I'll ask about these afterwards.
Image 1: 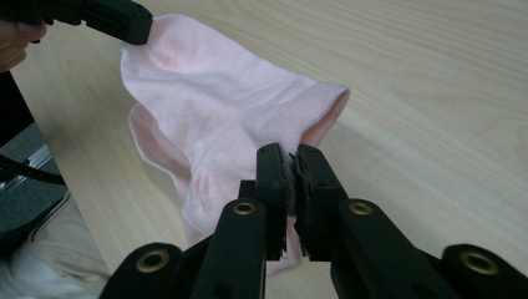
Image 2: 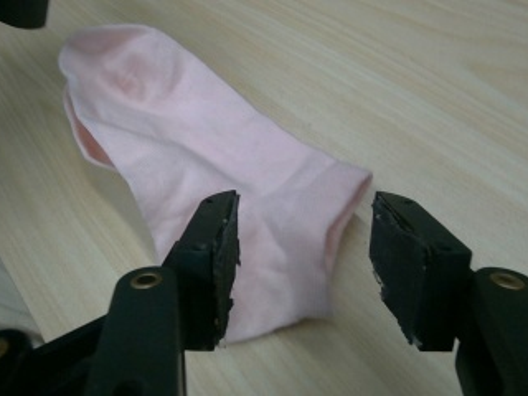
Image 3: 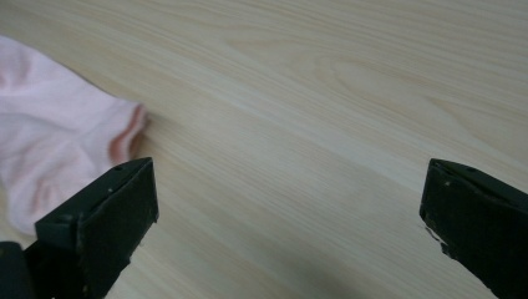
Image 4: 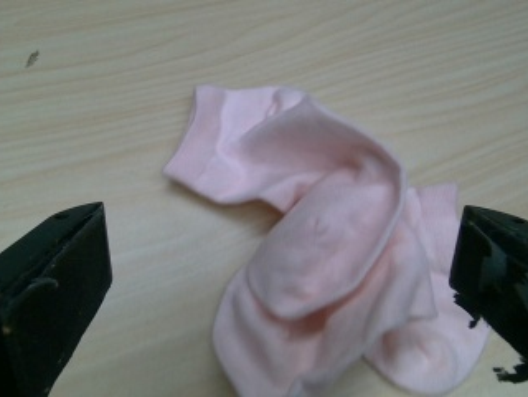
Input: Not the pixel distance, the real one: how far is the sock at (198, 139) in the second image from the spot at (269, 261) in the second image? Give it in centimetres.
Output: Around 7.5 cm
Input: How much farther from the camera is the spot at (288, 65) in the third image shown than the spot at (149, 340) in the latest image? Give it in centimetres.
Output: 5.8 cm
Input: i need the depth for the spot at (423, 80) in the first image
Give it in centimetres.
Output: Around 20.2 cm
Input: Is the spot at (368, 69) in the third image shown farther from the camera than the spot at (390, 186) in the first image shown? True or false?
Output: True
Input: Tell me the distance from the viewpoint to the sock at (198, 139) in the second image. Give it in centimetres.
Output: Around 18.7 cm
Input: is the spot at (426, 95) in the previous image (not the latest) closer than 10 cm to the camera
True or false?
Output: False
